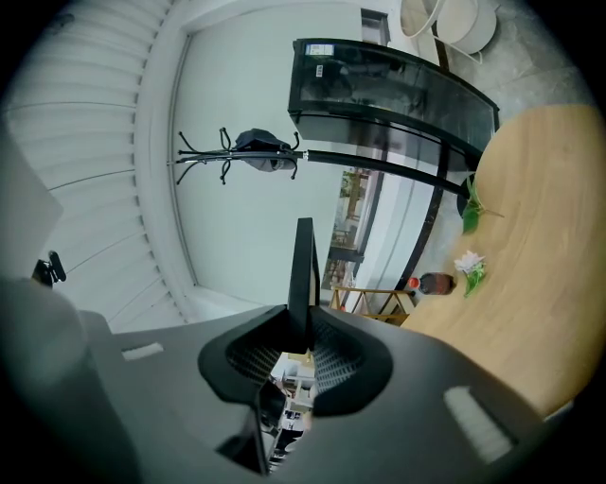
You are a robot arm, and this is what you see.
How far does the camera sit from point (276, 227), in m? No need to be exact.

1.26 m.

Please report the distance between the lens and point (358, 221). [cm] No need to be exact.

127 cm.

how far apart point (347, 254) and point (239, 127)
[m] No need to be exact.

1.46 m.

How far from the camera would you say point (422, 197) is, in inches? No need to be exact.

31 in.

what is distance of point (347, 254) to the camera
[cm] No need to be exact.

130 cm.

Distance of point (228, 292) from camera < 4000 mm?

Yes.

